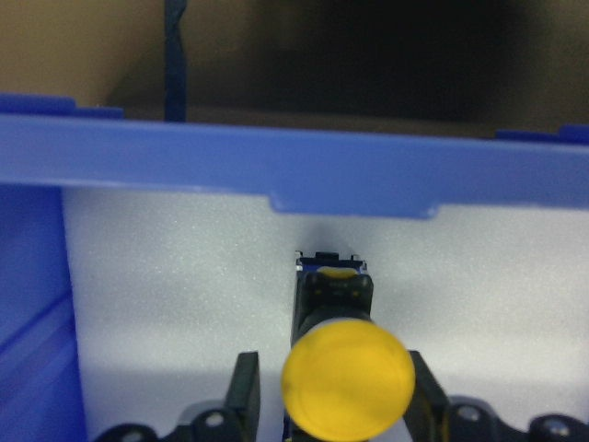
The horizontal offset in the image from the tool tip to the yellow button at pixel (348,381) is 0.3 cm to the right.
